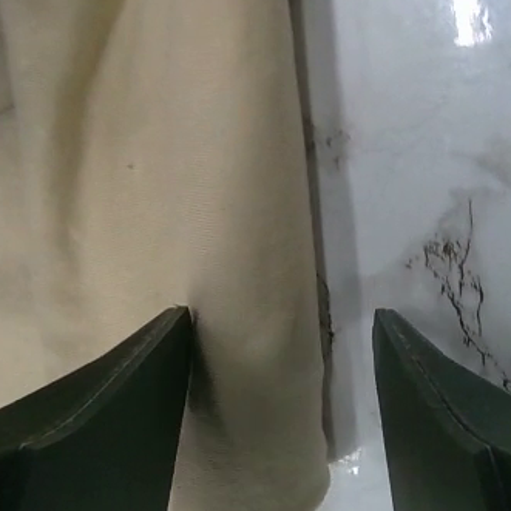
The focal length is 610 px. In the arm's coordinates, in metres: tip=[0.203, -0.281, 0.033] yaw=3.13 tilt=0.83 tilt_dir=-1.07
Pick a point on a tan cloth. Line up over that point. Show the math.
Tan cloth: pixel (77, 60)
Where the gripper would land: (277, 322)
Gap right in the picture ~ -0.055 m
Gap up in the picture ~ 0.064 m
Picture right, in the arm's axes = (cos(yaw), sin(yaw)) = (cos(3.13), sin(3.13)) = (-1.000, 0.012)
Picture up, in the arm's axes = (-sin(yaw), cos(yaw)) = (-0.012, -1.000)
Move = gap right * picture right + gap up * picture up = -0.055 * (-1.000, 0.012) + 0.064 * (-0.012, -1.000) = (0.054, -0.065) m
Goal = tip + move = (0.203, -0.281) + (0.054, -0.065) = (0.257, -0.346) m
Distance to move = sqrt(0.054**2 + (-0.065)**2) = 0.085 m
Lined up already (within 0.02 m)? 0.085 >= 0.02, so no
